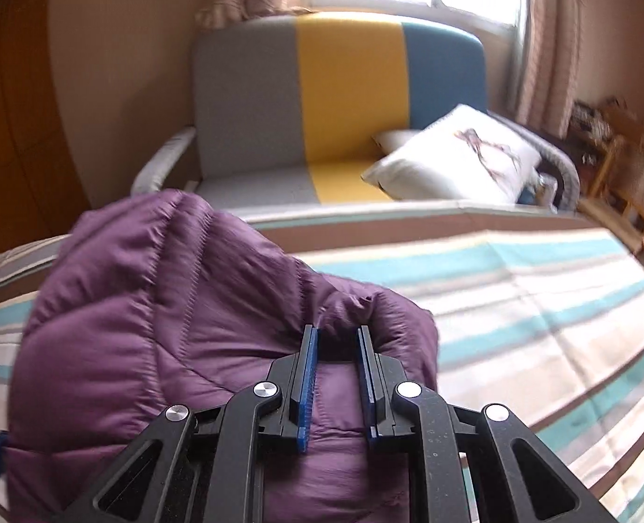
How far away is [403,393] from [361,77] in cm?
101.8

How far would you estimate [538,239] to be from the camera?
12.63 inches

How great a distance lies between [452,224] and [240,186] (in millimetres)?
696

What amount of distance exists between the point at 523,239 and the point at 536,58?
128.5cm

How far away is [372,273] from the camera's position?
28.4 cm

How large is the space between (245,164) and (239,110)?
7.52 inches

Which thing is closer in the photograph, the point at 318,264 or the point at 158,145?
the point at 318,264

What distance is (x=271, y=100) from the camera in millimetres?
844

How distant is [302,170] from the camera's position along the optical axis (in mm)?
907

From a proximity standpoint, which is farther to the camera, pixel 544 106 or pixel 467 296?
pixel 544 106

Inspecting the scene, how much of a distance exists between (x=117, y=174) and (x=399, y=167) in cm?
143.5

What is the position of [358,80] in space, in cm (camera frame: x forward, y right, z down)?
(84.0, 11.4, -61.7)

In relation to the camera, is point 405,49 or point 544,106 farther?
point 544,106

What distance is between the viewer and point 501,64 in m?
0.994

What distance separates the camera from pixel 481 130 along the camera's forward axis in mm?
670

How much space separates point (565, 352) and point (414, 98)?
978 millimetres

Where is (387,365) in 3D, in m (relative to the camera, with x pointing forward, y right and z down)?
(0.090, 0.021, 0.035)

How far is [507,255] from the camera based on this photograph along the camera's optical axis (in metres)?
0.298

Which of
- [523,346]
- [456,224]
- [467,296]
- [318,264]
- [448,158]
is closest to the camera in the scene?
[523,346]

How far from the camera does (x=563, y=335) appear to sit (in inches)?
8.23

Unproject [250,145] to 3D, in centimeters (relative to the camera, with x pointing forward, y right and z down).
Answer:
(91.0, -24.6, -39.4)

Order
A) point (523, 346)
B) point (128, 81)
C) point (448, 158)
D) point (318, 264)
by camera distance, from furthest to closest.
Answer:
point (128, 81), point (448, 158), point (318, 264), point (523, 346)

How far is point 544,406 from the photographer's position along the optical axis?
0.163 meters
